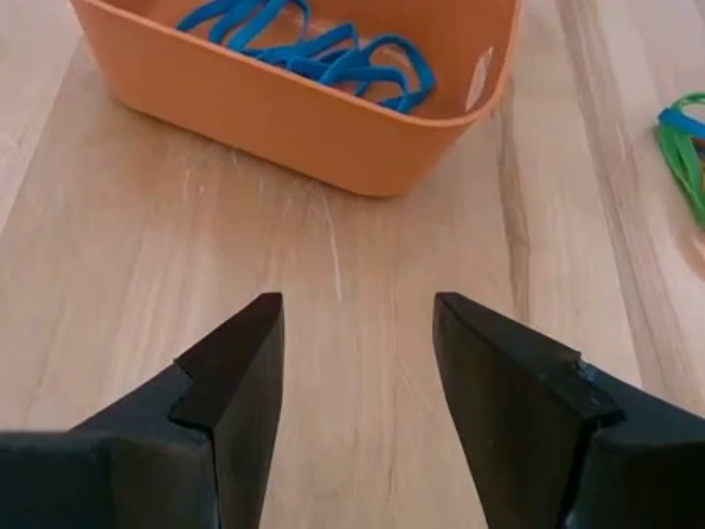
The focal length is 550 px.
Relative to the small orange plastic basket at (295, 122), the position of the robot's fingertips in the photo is lower.
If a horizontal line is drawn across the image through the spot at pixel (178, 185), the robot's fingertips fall below it.
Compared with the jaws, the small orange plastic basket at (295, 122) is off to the left.
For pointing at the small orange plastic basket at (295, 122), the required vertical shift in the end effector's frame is up.
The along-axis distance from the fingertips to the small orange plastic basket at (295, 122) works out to 8.8cm.
